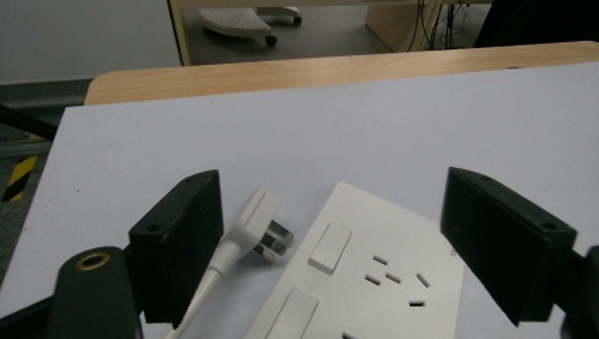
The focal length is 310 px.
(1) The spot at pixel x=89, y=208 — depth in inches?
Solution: 7.7 inches
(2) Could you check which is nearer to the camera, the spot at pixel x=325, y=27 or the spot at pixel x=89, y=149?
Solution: the spot at pixel x=89, y=149
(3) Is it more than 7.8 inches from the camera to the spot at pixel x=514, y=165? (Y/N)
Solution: Y
